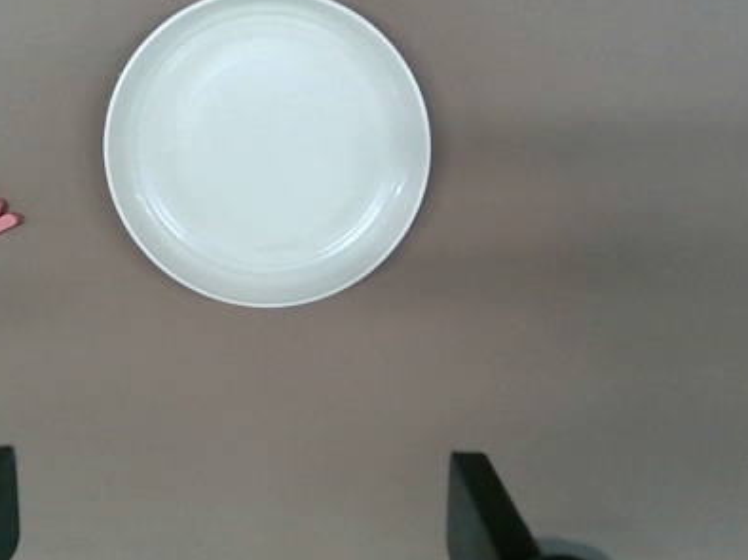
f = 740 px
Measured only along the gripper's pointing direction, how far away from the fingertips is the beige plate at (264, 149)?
12.2 inches

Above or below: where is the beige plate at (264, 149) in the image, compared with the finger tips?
above

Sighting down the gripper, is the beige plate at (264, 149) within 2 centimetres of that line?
no

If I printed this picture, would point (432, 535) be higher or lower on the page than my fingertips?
lower

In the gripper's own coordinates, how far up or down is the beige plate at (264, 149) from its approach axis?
2.2 inches up

